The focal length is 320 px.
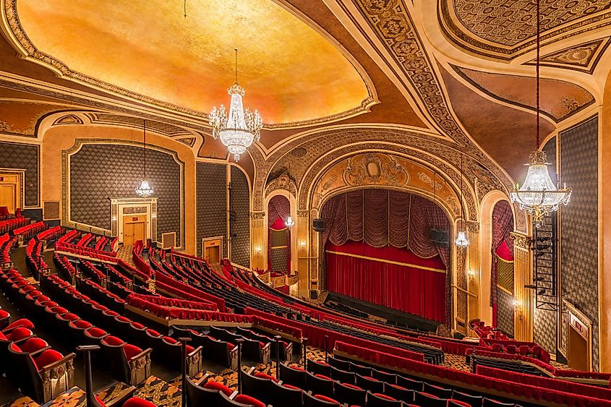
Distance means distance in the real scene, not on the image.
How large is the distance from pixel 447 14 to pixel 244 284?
8.86 meters

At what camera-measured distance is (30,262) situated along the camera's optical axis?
19.1ft

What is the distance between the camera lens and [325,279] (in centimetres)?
1623

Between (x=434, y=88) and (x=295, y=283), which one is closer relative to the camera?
(x=434, y=88)

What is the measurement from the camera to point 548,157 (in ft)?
22.6

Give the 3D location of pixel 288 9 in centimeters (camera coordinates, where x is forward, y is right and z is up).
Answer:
(403, -21, 245)

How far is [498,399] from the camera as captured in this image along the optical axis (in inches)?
140

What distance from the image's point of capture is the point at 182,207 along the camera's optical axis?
12.8m

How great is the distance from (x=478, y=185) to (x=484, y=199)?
0.50 metres

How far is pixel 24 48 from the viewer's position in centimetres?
507

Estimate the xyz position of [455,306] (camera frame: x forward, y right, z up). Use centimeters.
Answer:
(1225, 573, -393)

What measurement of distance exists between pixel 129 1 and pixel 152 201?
7.88m

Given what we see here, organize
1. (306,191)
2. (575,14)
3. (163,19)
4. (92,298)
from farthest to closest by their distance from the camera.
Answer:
(306,191)
(163,19)
(92,298)
(575,14)

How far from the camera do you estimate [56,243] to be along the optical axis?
25.9ft

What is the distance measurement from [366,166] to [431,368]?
10350mm

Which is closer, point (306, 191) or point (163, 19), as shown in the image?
point (163, 19)

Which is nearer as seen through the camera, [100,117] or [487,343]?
[487,343]

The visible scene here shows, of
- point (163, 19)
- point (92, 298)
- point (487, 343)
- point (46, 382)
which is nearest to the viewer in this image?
point (46, 382)

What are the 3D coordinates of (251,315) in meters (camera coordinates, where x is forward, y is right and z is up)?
(5.61, -0.94, -1.96)

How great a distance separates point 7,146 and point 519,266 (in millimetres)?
14608

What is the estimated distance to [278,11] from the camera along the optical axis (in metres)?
5.80

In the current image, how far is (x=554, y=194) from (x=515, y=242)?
618cm

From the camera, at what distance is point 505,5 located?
3.58m
